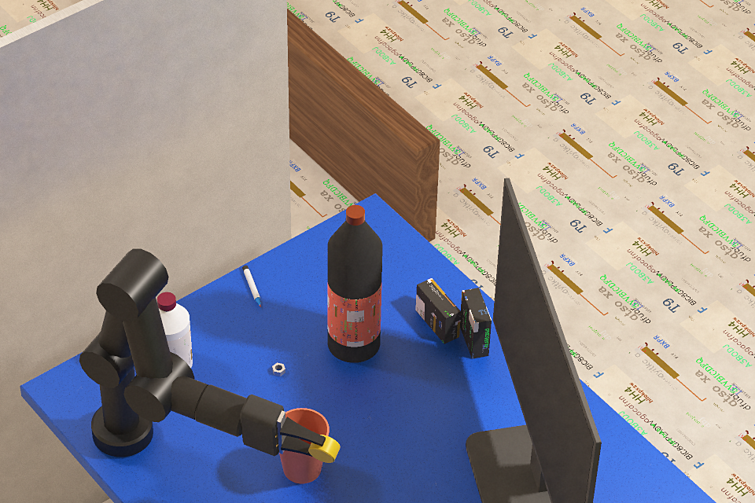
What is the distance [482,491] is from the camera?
3.385 metres

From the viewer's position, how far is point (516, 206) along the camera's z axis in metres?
3.239

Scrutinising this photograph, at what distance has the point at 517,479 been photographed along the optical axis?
11.166 feet

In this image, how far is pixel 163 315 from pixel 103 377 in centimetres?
19.8

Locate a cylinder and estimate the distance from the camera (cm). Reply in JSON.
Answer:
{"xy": [325, 450], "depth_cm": 317.5}

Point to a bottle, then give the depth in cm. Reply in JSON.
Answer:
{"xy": [354, 289], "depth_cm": 344.9}

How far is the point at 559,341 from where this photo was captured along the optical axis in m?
3.062

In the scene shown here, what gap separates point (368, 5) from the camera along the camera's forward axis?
5.480 m

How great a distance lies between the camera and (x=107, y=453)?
11.255 ft

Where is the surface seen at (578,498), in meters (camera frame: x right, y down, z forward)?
(0.286, 0.352, 3.075)

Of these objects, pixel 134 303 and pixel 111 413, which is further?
pixel 111 413

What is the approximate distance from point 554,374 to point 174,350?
698 mm

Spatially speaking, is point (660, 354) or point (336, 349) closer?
point (336, 349)

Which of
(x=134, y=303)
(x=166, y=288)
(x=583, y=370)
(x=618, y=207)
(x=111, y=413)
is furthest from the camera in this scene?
(x=618, y=207)

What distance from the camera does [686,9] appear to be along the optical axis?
5487 mm

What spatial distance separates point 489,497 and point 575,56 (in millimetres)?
2185

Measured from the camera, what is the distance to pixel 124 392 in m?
3.227

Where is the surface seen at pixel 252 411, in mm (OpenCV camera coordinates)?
(-183, 234, 3161)

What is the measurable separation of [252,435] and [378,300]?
0.399 metres
